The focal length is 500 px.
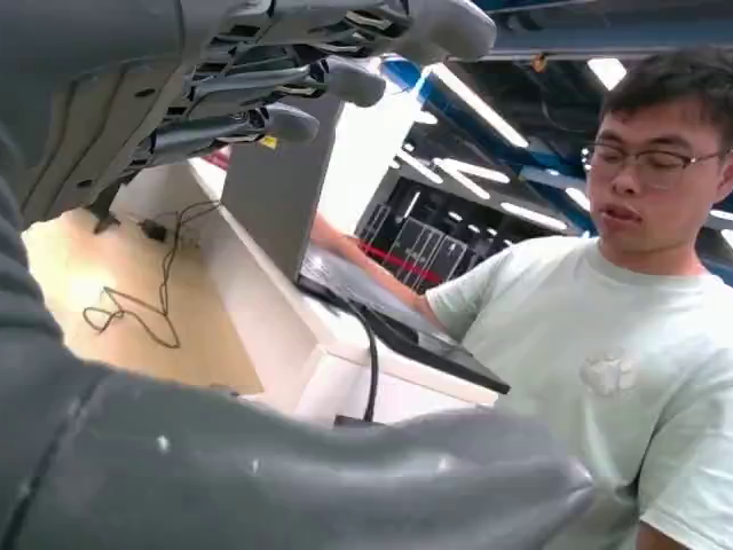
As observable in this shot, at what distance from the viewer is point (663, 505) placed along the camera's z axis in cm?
50.1

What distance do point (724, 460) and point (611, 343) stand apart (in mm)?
169

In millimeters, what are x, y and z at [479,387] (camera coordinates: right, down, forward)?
(109, 109, 477)

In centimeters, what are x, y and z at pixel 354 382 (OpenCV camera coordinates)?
(-1.0, 8.7, 40.6)

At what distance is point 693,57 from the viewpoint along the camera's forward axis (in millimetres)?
545

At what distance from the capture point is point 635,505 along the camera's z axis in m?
0.563

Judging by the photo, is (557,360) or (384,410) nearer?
(384,410)

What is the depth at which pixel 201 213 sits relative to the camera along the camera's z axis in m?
1.542

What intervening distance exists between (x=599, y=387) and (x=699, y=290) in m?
0.176

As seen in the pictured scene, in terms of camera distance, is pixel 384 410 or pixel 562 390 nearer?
pixel 384 410

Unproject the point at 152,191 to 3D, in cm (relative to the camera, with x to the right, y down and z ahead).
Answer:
(-63.8, -24.8, 149.2)

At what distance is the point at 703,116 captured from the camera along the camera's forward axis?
54.0cm

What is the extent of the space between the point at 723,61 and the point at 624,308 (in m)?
0.299

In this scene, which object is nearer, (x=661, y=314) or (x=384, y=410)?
(x=384, y=410)

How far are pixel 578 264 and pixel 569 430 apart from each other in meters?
0.239

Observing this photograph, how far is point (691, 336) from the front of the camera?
57.6cm

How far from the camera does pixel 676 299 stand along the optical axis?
0.608 meters

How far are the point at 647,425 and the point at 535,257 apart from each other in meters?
0.308

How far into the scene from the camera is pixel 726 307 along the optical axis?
0.595 m

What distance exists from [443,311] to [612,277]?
291 mm

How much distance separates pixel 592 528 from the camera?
1.934 ft
